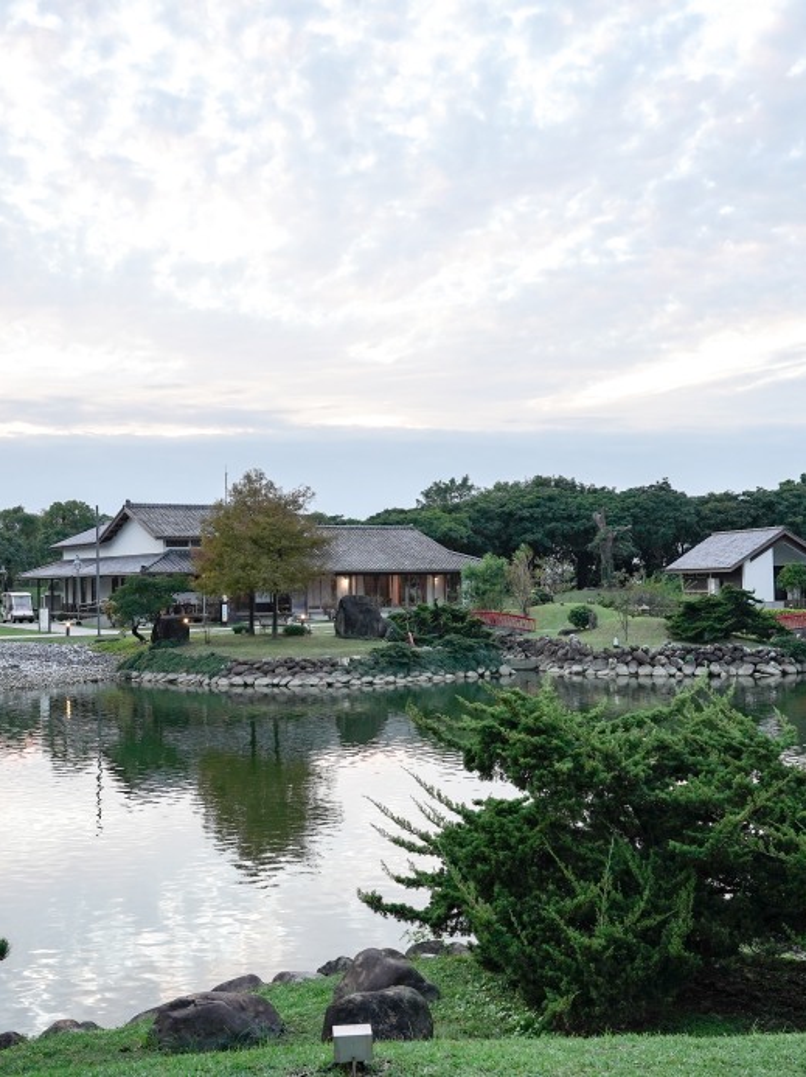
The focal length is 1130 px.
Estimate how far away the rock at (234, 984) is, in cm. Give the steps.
Endpoints: (215, 986), (264, 985)
Physical size ≈ 36.8 cm
Size in pixels = √((264 − 215)² + (986 − 985)²) = 49 px
Depth = focal length × physical size / size in pixels = 1130 × 36.8 / 49 = 848.7 cm
